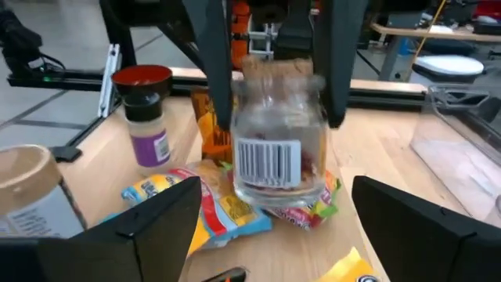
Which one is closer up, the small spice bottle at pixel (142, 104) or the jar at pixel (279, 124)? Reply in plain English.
Of the small spice bottle at pixel (142, 104) and the jar at pixel (279, 124), nearest the camera position is the jar.

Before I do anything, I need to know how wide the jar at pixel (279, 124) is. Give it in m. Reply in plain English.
The true width of the jar at pixel (279, 124) is 0.036 meters.

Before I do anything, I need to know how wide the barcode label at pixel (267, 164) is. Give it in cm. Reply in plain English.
The real width of the barcode label at pixel (267, 164) is roughly 1.7 centimeters.

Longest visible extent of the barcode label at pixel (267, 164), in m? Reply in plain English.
The estimate for the length of the barcode label at pixel (267, 164) is 0.025 meters.

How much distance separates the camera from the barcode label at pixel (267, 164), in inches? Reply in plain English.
Relative to the camera, the barcode label at pixel (267, 164) sits at a depth of 3.7 inches.

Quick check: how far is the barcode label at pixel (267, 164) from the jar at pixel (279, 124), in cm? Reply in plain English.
The jar at pixel (279, 124) lies at a distance from the barcode label at pixel (267, 164) of about 1.6 centimeters.

